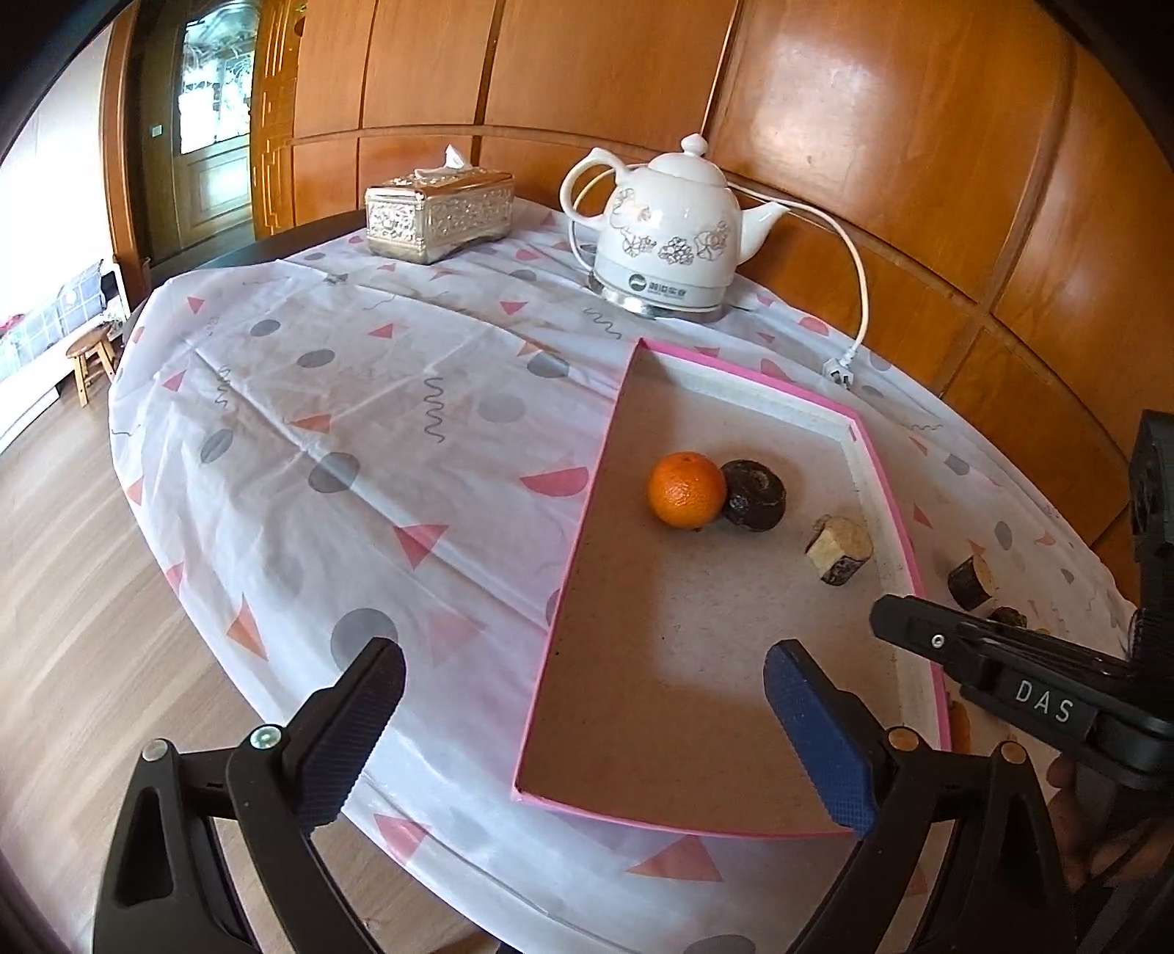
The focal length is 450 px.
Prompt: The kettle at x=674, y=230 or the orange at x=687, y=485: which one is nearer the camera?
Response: The orange.

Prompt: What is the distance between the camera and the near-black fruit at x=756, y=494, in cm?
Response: ~22.2 centimeters.

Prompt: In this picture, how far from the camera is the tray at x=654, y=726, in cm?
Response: ~15.9 centimeters.

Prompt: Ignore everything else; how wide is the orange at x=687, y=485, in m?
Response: ~0.039 meters.

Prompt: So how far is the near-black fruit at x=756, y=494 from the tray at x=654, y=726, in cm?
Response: ~12.7 centimeters.

